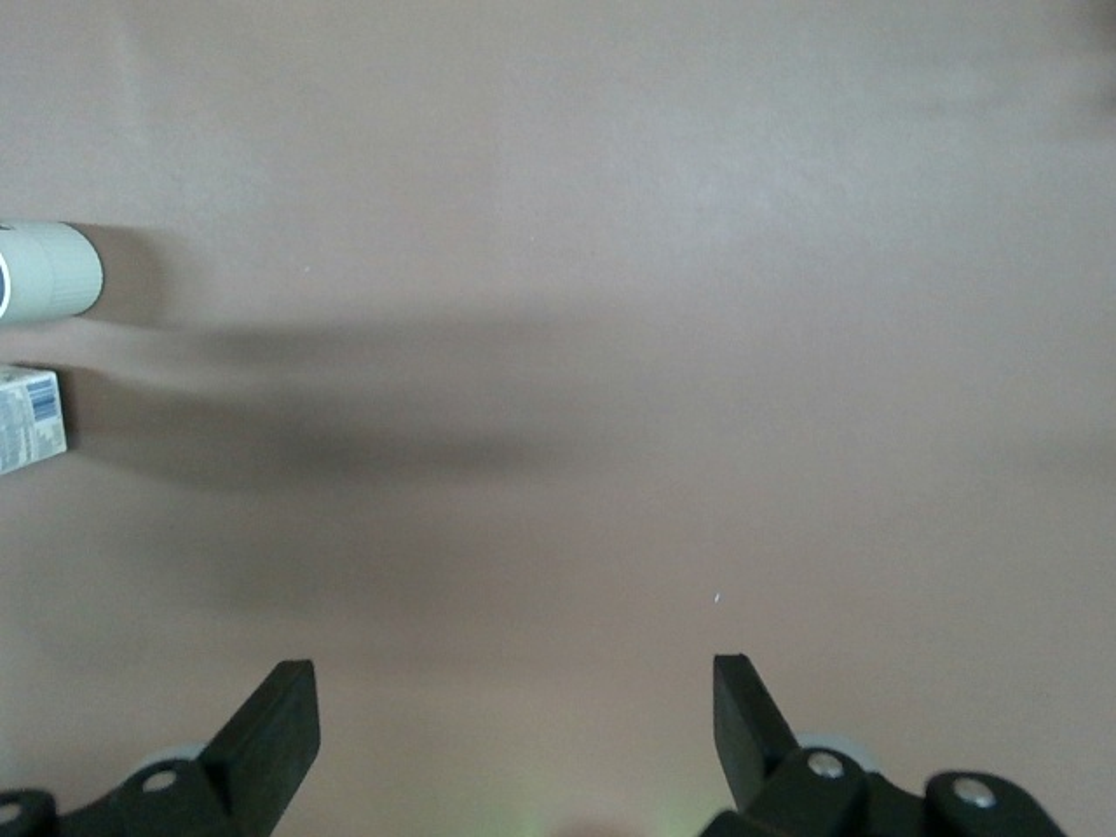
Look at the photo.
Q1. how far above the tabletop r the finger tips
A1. The tips are 389 mm up.

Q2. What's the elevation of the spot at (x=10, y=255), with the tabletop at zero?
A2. Its height is 87 mm.

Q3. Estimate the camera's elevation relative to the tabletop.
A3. The camera is at 530 mm.

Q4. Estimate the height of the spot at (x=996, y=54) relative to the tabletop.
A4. It's 0 mm up.

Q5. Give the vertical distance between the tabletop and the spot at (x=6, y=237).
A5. Its height is 78 mm.

